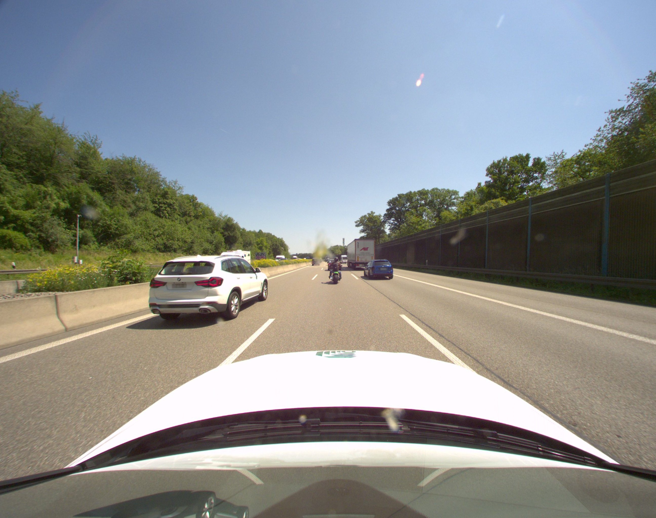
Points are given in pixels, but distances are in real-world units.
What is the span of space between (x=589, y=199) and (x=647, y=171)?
2144mm

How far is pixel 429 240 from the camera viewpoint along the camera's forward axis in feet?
97.4

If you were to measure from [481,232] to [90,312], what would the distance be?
2230cm

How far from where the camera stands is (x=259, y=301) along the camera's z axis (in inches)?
340

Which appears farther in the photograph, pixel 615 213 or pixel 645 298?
pixel 615 213

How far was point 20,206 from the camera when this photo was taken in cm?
2640

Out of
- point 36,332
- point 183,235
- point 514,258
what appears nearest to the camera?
point 36,332

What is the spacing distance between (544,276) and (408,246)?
25.8 meters

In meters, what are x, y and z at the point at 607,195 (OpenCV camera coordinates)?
(11.77, -2.63, 10.52)

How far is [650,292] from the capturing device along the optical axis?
8.67m

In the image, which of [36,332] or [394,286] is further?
[394,286]

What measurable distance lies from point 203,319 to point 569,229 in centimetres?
1620

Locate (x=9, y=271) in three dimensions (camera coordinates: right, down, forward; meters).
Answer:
(-24.66, 1.05, 18.72)

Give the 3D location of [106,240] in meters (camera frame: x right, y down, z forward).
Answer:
(-35.41, -2.57, 38.43)

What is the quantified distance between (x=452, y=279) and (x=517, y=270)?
12.3ft

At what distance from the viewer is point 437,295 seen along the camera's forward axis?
10.0 m

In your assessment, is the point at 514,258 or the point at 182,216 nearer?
the point at 514,258

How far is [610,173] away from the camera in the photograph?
10389mm

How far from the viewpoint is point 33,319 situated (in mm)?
4942

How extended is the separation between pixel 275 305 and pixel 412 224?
6736cm

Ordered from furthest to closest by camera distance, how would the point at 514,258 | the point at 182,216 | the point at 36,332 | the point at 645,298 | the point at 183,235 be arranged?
the point at 182,216
the point at 183,235
the point at 514,258
the point at 645,298
the point at 36,332

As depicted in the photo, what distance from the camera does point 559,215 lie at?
41.5 ft

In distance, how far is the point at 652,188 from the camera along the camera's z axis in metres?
8.99
